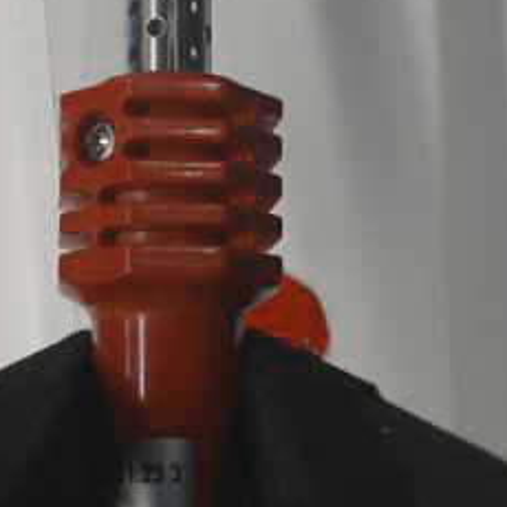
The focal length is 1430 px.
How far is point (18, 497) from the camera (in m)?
0.099
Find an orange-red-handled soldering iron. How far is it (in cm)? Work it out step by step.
Position in the image: (168, 214)
Edge pixels: (62, 285), (274, 285)
Span in the image = 274 - 62 = 212 px
Actual span ≈ 2.2 cm
Distance from the camera = focal length · actual span / span in the image = 1430 · 2.2 / 212 = 14.8 cm
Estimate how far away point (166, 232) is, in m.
0.145
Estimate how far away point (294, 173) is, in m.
0.202
